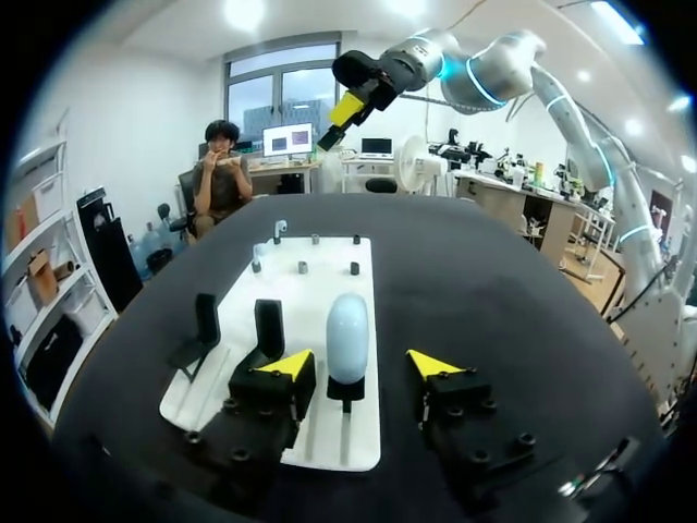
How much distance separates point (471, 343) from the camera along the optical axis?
17.2 centimetres

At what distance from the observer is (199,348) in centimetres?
13.4

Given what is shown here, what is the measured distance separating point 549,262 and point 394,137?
2.568 m

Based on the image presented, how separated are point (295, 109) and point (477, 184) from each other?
7.739 feet

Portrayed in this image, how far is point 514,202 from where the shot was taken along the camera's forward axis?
49.36 inches

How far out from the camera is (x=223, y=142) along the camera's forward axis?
1.015m

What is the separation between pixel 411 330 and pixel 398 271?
0.098 meters

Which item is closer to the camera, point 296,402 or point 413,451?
point 296,402

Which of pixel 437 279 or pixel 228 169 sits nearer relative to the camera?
pixel 437 279

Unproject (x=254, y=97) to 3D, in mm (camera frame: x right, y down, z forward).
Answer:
(-1394, -2254, 2201)

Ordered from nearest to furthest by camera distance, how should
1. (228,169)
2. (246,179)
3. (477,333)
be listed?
(477,333), (228,169), (246,179)

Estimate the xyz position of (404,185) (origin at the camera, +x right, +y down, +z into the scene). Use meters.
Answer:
(0.240, -0.424, 1.136)

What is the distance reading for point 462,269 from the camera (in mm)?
280

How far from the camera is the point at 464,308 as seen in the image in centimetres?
21.3

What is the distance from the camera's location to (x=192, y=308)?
0.203 metres

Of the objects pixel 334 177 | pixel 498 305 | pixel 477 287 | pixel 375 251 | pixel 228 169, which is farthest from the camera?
pixel 334 177

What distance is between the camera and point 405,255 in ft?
1.024

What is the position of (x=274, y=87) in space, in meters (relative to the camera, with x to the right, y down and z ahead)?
(-1.085, -2.315, 2.148)

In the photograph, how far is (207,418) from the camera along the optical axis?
0.329 feet

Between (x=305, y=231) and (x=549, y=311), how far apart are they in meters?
0.387

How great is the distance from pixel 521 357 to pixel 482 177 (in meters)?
1.603

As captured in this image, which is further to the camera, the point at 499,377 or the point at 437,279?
the point at 437,279

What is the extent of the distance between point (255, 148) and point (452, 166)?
2.406 m
